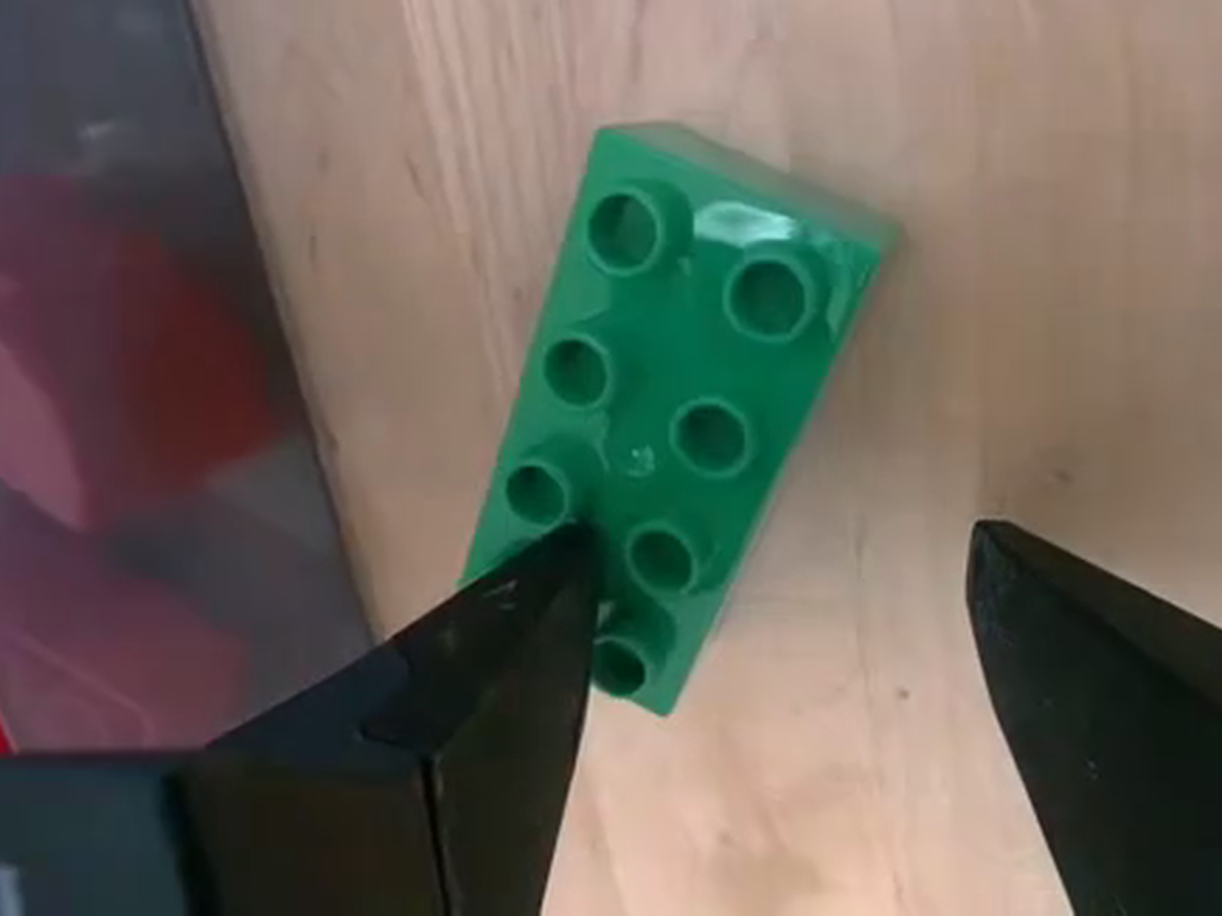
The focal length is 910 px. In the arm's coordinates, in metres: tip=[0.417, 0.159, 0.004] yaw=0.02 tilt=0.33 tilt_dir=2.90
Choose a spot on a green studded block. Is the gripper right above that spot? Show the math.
Green studded block: pixel (678, 411)
Where the gripper would land: (798, 563)
Gap right in the image ~ -0.011 m
Gap up in the image ~ 0.022 m
Image right, in the arm's axes = (cos(yaw), sin(yaw)) = (cos(0.02), sin(0.02)) = (1.000, 0.020)
Image up, in the arm's axes = (-sin(yaw), cos(yaw)) = (-0.020, 1.000)
Move = gap right * image right + gap up * image up = -0.011 * (1.000, 0.020) + 0.022 * (-0.020, 1.000) = (-0.011, 0.022) m
New position = tip + move = (0.417, 0.159) + (-0.011, 0.022) = (0.406, 0.181) m
Length of the move = sqrt((-0.011)**2 + 0.022**2) = 0.025 m
Lined up (within 0.02 m)? 0.025 >= 0.02, so no
